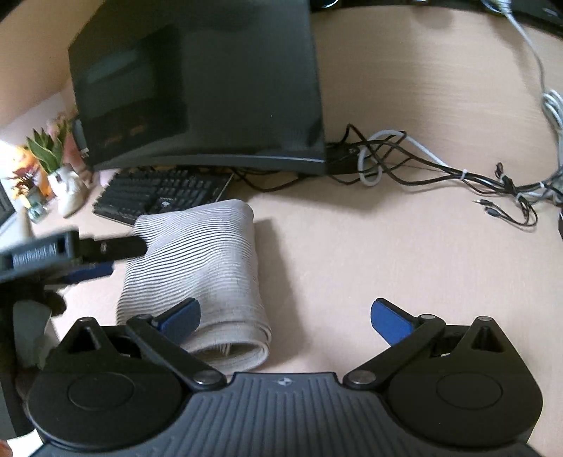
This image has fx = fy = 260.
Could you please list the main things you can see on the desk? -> Monitor, keyboard, striped cloth item, cables, potted plant
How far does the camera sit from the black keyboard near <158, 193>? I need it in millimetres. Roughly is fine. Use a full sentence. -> Relative to the camera, the black keyboard near <158, 193> sits at a depth of 430 mm.
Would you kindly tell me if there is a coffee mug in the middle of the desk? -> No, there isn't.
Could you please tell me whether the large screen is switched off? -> Yes, it looks dark.
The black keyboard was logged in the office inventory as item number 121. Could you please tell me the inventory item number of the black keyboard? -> Item number 121
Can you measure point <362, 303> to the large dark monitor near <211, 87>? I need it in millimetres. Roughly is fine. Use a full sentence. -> Measured in 3D, the distance from point <362, 303> to the large dark monitor near <211, 87> is 301 mm.
